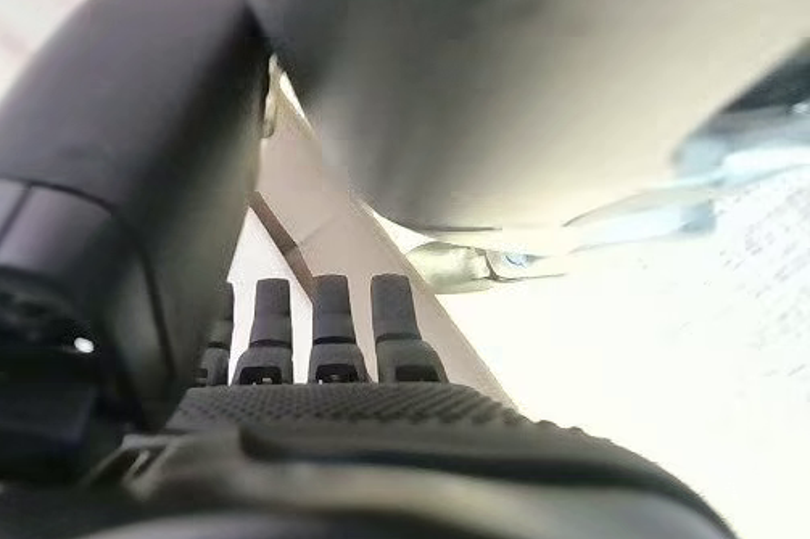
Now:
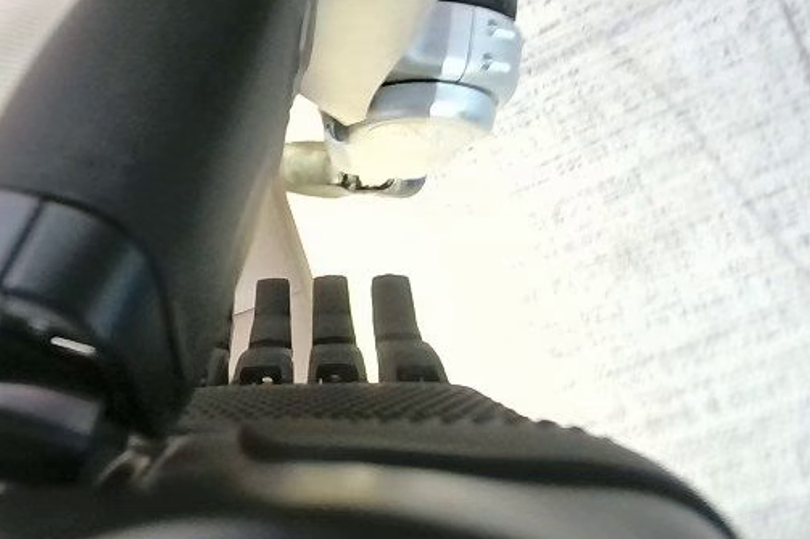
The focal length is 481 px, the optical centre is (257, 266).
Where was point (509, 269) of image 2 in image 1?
[703, 315]
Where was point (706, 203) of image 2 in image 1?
out of view
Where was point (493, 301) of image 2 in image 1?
[698, 354]
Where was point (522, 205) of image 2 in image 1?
[690, 244]
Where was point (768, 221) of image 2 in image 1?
out of view
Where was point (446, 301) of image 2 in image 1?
[643, 367]
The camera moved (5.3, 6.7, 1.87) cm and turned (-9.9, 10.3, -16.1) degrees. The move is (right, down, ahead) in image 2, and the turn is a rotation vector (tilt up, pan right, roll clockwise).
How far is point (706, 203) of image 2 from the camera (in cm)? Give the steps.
Match in image 1: out of view, so can't triangulate
Depth ~ 52.2 cm
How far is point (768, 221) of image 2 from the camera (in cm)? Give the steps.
Match in image 1: out of view, so can't triangulate
Depth ~ 51.2 cm
